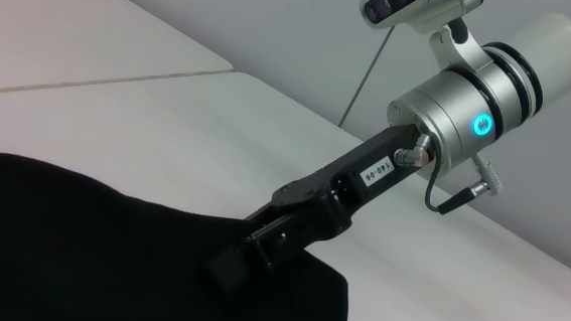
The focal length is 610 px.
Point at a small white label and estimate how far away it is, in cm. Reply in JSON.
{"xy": [373, 174], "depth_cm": 39.0}
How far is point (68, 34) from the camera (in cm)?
67.8
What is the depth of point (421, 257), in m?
0.58
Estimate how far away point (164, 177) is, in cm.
48.2
